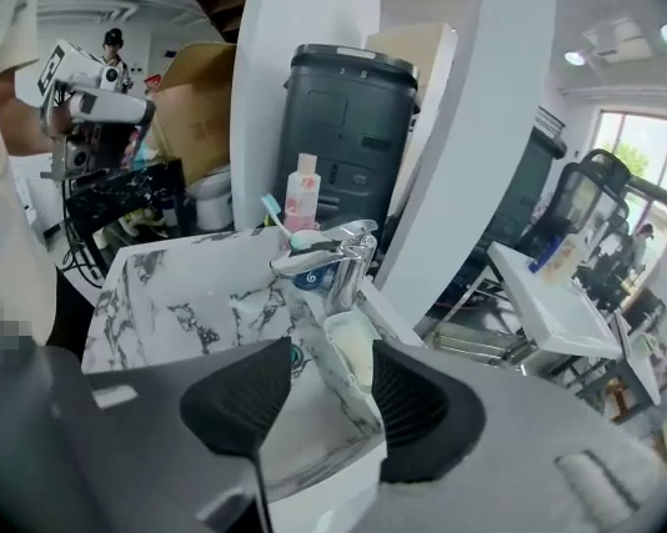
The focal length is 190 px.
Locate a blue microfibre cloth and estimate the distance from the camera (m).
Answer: I don't see any blue microfibre cloth in this image.
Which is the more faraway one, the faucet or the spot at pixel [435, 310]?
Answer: The spot at pixel [435, 310]
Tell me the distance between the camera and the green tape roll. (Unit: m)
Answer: No green tape roll in view, so I can't say.
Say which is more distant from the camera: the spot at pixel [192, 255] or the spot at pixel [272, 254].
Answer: The spot at pixel [272, 254]
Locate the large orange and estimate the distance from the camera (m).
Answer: The camera can't see the large orange from here.
